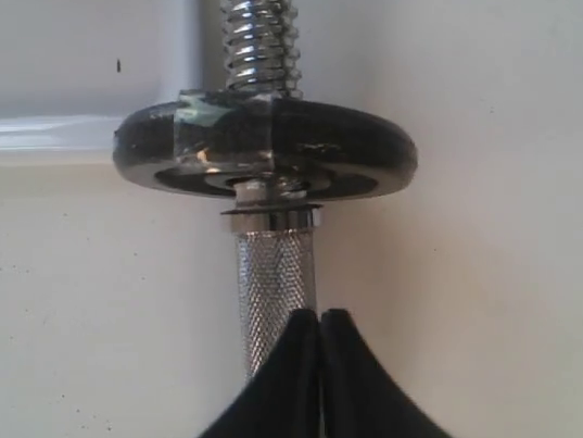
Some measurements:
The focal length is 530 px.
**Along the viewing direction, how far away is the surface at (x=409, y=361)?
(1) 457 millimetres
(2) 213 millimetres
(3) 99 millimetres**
2

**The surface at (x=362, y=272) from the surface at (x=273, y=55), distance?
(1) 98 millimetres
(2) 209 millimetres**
1

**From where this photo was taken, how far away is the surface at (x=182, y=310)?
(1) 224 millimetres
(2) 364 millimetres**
1

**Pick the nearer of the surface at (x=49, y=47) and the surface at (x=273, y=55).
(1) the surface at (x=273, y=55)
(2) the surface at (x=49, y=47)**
1

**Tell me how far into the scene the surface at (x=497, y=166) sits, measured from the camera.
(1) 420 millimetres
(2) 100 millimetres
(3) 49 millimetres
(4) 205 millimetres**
4

